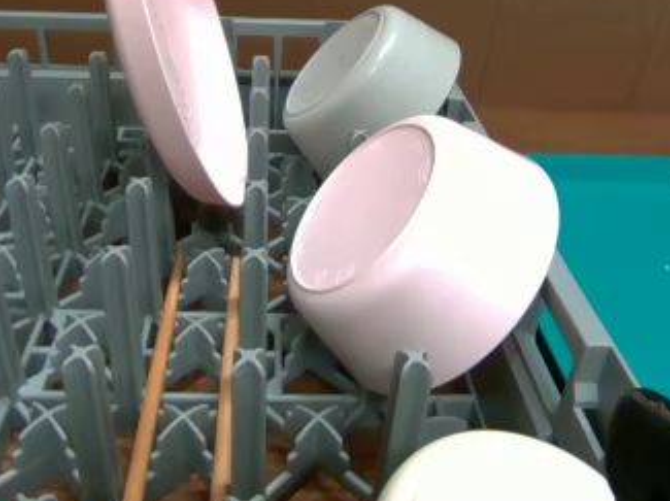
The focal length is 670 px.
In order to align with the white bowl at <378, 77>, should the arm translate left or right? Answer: Right.
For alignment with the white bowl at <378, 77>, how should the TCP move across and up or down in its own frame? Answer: Right 0.047 m; down 0.038 m.
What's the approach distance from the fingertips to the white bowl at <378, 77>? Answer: Approximately 0.280 m.
